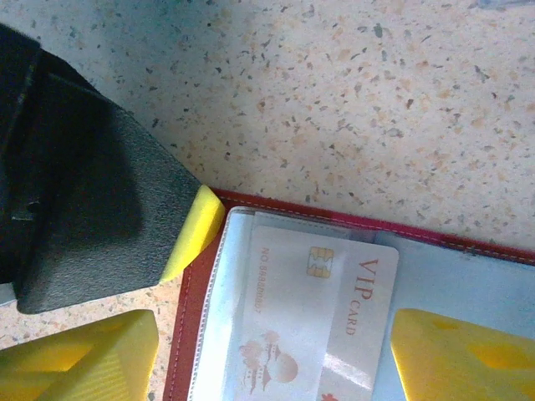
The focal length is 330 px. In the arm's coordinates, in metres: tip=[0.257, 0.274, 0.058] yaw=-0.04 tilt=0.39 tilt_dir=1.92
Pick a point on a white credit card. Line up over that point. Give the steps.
White credit card: pixel (318, 290)
Spot straight below the gripper: (287, 282)
Gap right in the picture ≈ 0.012 m
Gap up in the picture ≈ -0.003 m
Picture right, in the arm's axes = (cos(yaw), sin(yaw)) = (cos(-0.04), sin(-0.04)) = (0.999, -0.040)
Picture up, in the arm's axes = (-sin(yaw), cos(yaw)) = (0.040, 0.999)
Move = gap right × picture right + gap up × picture up = 0.012 × (0.999, -0.040) + (-0.003) × (0.040, 0.999) = (0.012, -0.003) m
Target = tip + move = (0.257, 0.274) + (0.012, -0.003) = (0.269, 0.271) m
Length of the move = √(0.012² + (-0.003)²) = 0.012 m
Lined up before moving (within 0.02 m)? 0.012 < 0.02, so yes
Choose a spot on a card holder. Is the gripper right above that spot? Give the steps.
Card holder: pixel (194, 357)
Spot straight below the gripper: (287, 282)
Gap right in the picture ≈ -0.044 m
Gap up in the picture ≈ -0.041 m
Picture right, in the arm's axes = (cos(yaw), sin(yaw)) = (cos(-0.04), sin(-0.04)) = (0.999, -0.040)
Picture up, in the arm's axes = (-sin(yaw), cos(yaw)) = (0.040, 0.999)
Move = gap right × picture right + gap up × picture up = -0.044 × (0.999, -0.040) + (-0.041) × (0.040, 0.999) = (-0.046, -0.039) m
Target = tip + move = (0.257, 0.274) + (-0.046, -0.039) = (0.211, 0.235) m
Length of the move = √((-0.046)² + (-0.039)²) = 0.060 m
Lined up (within 0.02 m)? 0.060 ≥ 0.02, so no
